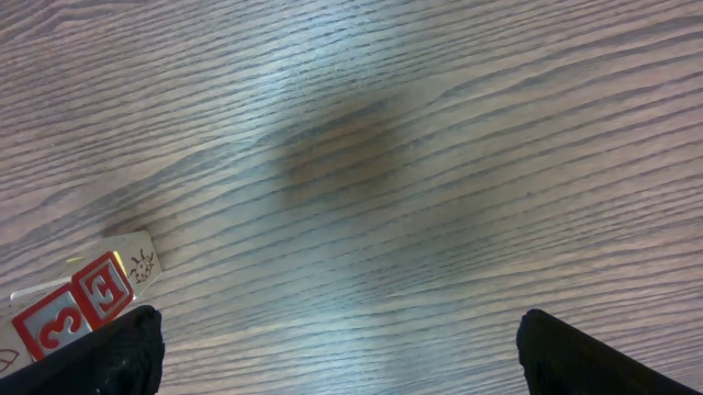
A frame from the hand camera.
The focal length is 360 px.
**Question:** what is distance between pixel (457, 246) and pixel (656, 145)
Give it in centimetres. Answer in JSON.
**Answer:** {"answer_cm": 12.7}

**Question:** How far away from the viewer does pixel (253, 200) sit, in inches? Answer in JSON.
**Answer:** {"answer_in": 8.3}

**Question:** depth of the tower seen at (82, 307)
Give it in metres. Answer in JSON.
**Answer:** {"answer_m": 0.158}

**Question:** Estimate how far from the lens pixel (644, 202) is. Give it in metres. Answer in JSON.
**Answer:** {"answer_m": 0.214}

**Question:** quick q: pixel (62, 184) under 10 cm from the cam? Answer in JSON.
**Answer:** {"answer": false}

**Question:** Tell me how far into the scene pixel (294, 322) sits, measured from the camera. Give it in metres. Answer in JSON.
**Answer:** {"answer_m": 0.234}

